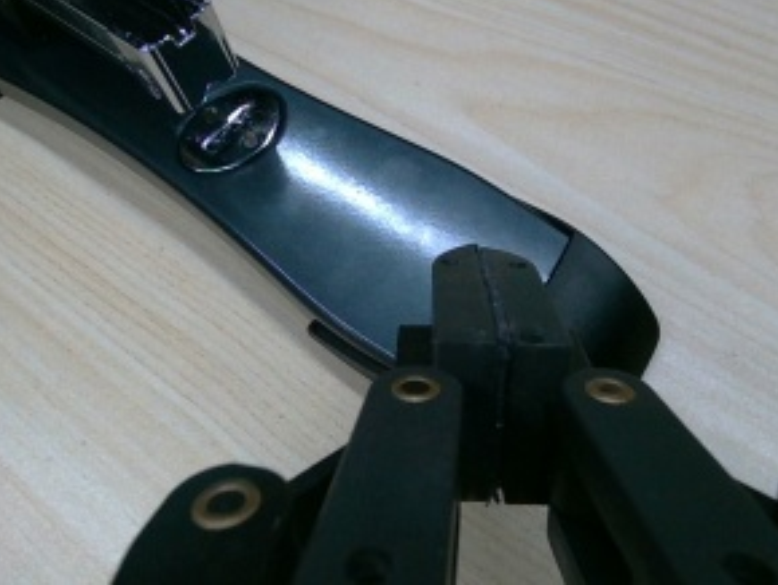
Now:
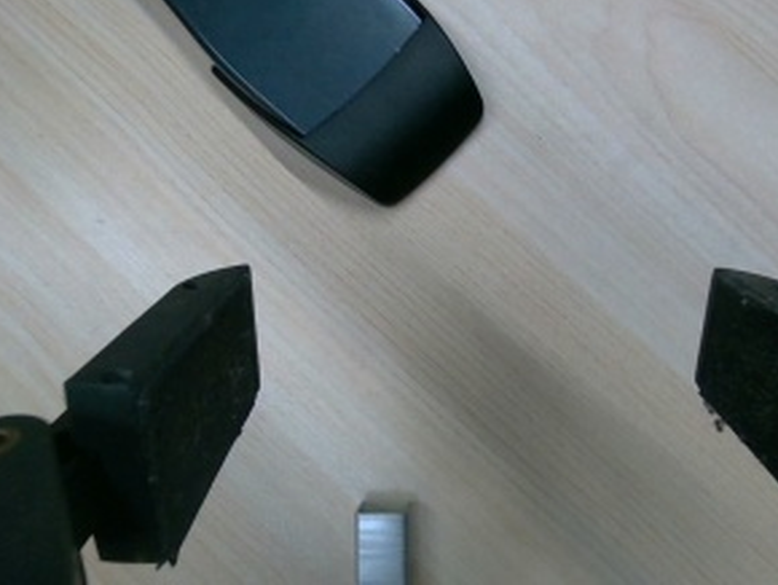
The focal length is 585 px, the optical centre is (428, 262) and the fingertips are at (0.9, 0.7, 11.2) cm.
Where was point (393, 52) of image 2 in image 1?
[543, 279]
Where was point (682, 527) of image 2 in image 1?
out of view
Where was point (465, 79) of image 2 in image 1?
[634, 292]
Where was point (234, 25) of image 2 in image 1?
[342, 272]
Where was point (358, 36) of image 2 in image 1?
[498, 266]
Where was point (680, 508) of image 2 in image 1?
out of view
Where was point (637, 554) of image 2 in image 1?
out of view
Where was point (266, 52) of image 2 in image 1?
[386, 298]
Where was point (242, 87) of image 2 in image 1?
[353, 340]
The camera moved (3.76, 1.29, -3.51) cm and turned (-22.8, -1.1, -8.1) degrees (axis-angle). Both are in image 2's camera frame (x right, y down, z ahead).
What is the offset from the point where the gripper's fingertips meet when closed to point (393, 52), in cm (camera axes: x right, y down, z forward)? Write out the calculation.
Match in image 1: (543, 279)
Lens distortion: small
Corrected for the turn = (543, 279) rotated by (22.8, 1.1, 8.1) degrees = (576, 55)
Shift in x = 576 - 393 = 183 px
Pixels from centre = 576 - 428 = 148 px
Depth = (focal length * move right - pixels from centre * move ahead) / shift = (585 * 3.76 - 148 * (-3.51)) / 183 = (2199.6 - (-519.48)) / 183 = 2719.08 / 183 = 14.9 cm
Right of the camera = (x - centre x) * depth / focal length = (393 - 428) * 14.9 / 585 = -0.9 cm
Down from the camera = (y - centre y) * depth / focal length = (52 - 262) * 14.9 / 585 = -5.3 cm
From the fingertips = (right, down, depth) - fingertips = (-0.9, -5.3, 14.9) - (0.9, 0.7, 11.2) = (-1.8, -6.0, 3.7) cm
Between the fingers? no
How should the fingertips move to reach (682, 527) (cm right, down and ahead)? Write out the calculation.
Match in image 1: out of view, so can't triangulate
Depth: about 14.7 cm
Right of the camera = (x - centre x) * depth / focal length = (682 - 428) * 14.7 / 585 = 6.4 cm
Down from the camera = (y - centre y) * depth / focal length = (527 - 262) * 14.7 / 585 = 6.7 cm
From the fingertips = (right, down, depth) - fingertips = (6.4, 6.7, 14.7) - (0.9, 0.7, 11.2) = (5.5, 6.0, 3.5) cm
Between the fingers? no
